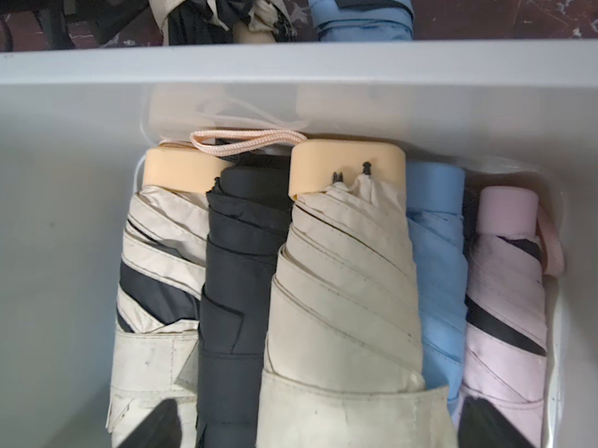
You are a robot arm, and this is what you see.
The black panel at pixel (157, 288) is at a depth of 0.199 meters.
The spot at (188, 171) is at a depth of 0.209 meters.
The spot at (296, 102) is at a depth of 0.131 meters.
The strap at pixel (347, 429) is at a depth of 0.132 meters.
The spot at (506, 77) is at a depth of 0.095 meters.
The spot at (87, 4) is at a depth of 0.222 meters.
